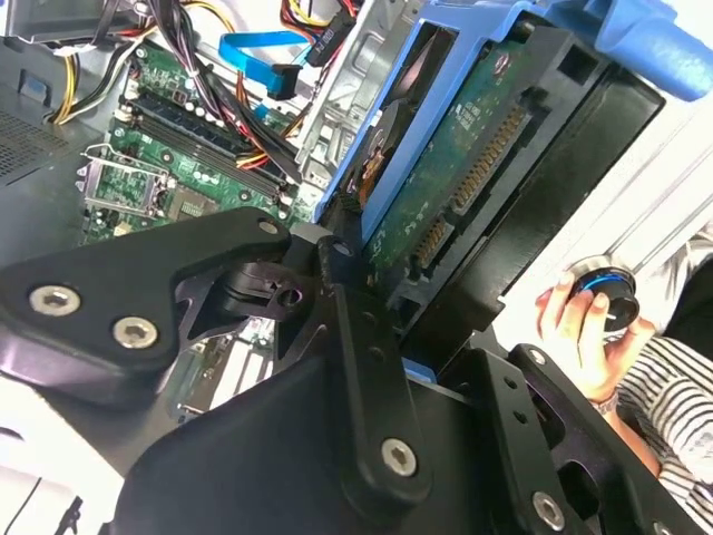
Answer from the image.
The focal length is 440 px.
Question: what depth is pixel 187,291 at
A. 0.137 metres
B. 0.088 metres
C. 0.214 metres
Answer: B.

Question: What margin of depth does pixel 475,247 have over pixel 96,254, in metres?
Answer: 0.021 metres

Question: how far apart pixel 475,247 and pixel 96,254
A. 0.072 metres
B. 0.159 metres
C. 0.347 metres
Answer: A.

Question: Give me the difference in range between pixel 292,39 and pixel 650,61, the first being farther.
A. 0.185 metres
B. 0.085 metres
Answer: A.

Question: What is the direct line distance between pixel 37,188 and pixel 650,61?
A. 0.647 metres
B. 0.387 metres
Answer: B.

